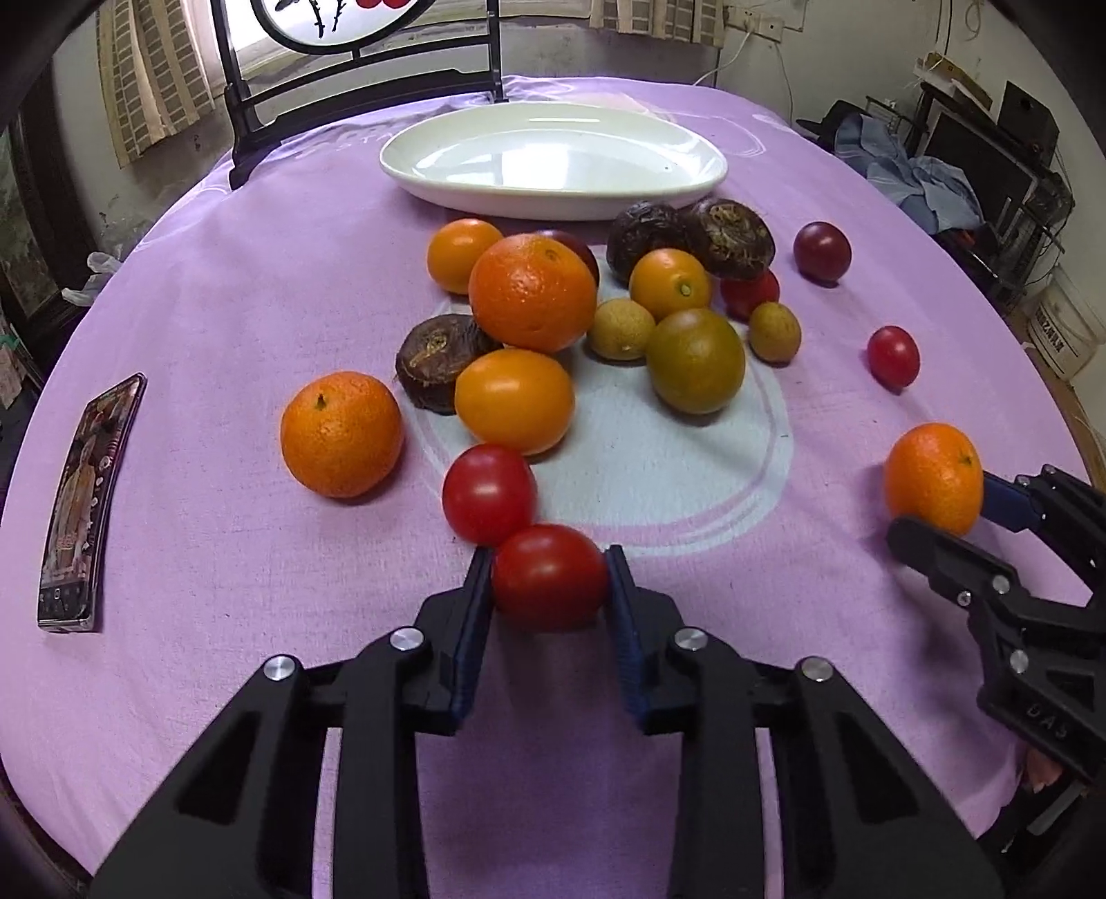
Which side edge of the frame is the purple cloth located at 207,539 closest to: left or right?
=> left
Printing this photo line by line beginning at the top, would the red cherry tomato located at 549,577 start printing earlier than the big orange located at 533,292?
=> no
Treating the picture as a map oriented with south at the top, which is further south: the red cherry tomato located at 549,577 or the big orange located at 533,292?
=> the big orange
